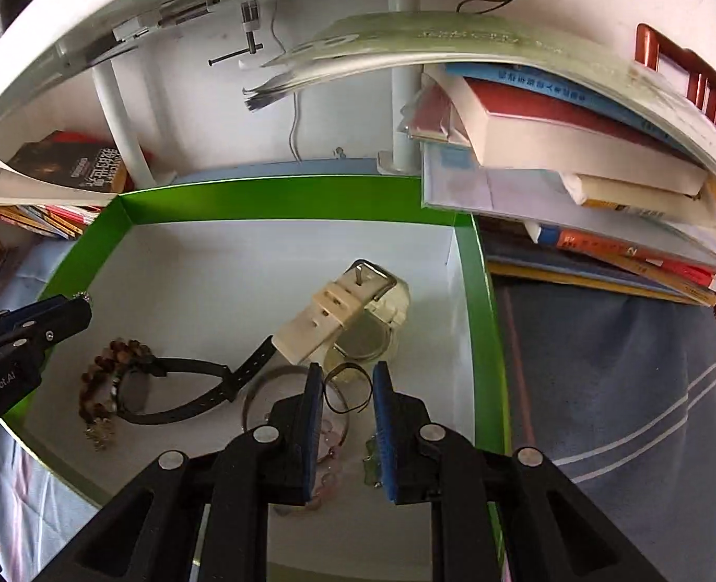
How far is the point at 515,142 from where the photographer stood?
11.7 centimetres

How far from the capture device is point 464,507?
2.01 inches

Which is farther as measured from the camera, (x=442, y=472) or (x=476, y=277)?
(x=476, y=277)

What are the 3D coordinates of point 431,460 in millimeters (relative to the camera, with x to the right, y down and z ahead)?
(18, 42, 70)

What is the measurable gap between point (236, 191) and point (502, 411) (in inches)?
7.83

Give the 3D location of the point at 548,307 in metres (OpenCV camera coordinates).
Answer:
(0.129, 0.011, 0.191)

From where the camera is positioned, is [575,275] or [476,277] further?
[575,275]

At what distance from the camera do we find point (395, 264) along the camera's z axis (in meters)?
0.22

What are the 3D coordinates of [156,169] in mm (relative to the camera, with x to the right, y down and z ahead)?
(-304, -185, 392)

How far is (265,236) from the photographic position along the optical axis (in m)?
0.22

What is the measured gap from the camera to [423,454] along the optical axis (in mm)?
72

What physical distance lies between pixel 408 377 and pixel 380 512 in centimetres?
7.6

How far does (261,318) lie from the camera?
0.20 meters

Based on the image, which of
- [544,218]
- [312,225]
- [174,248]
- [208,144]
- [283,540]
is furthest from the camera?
[208,144]

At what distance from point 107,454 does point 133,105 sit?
43.8cm

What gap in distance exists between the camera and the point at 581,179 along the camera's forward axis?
0.12 m

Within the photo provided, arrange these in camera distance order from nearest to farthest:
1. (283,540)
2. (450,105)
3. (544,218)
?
(283,540)
(544,218)
(450,105)

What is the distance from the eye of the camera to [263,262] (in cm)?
23.3

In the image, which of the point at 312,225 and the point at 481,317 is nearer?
the point at 481,317

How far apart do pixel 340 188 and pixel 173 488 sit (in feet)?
0.58

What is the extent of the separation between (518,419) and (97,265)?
1.037 ft

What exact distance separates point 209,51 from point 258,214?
0.874 feet

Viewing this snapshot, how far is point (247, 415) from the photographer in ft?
0.54
